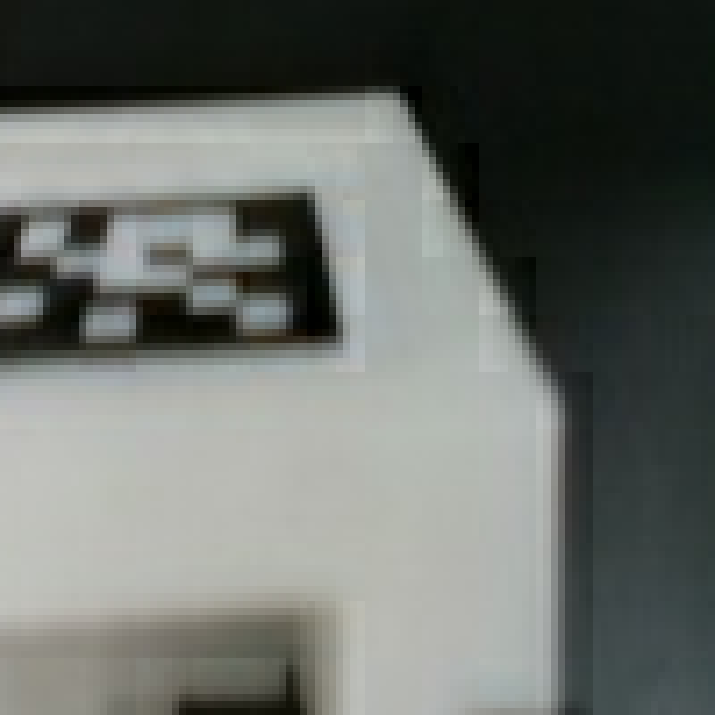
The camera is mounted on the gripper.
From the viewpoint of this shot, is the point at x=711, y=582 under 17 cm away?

yes

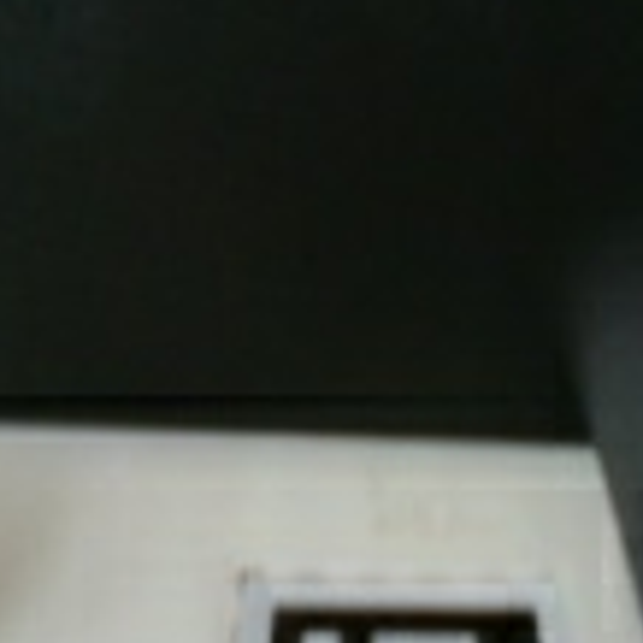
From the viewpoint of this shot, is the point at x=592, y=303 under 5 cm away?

no

